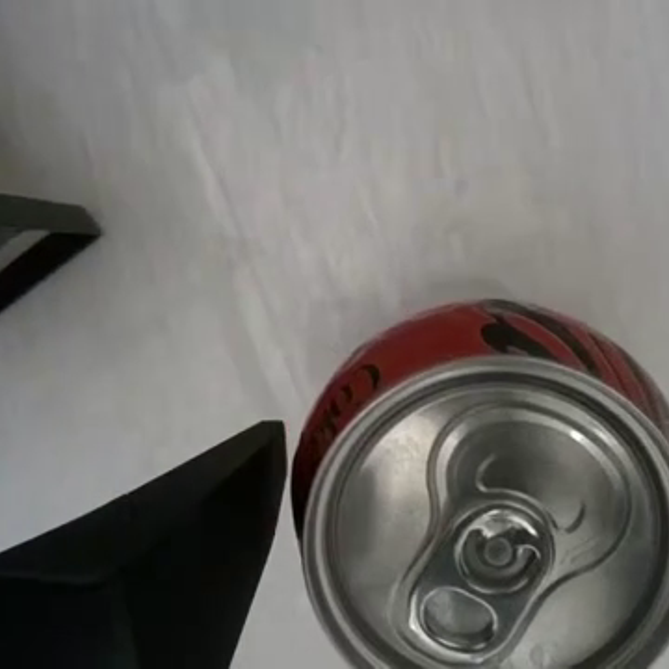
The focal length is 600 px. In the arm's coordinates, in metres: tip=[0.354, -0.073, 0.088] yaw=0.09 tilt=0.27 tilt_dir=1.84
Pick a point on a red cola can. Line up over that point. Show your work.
Red cola can: pixel (493, 521)
Spot straight below the gripper: (470, 446)
Gap right in the image ≈ 0.003 m
Gap up in the image ≈ -0.003 m
Image right, in the arm's axes = (cos(yaw), sin(yaw)) = (cos(0.09), sin(0.09)) = (0.996, 0.090)
Image up, in the arm's axes = (-sin(yaw), cos(yaw)) = (-0.090, 0.996)
Move = gap right * image right + gap up * image up = 0.003 * (0.996, 0.090) + (-0.003) * (-0.090, 0.996) = (0.003, -0.003) m
Goal = tip + move = (0.354, -0.073) + (0.003, -0.003) = (0.357, -0.076) m
Distance to move = sqrt(0.003^2 + (-0.003)^2) = 0.004 m
Already lined up (within 0.02 m)? 0.004 < 0.02, so yes
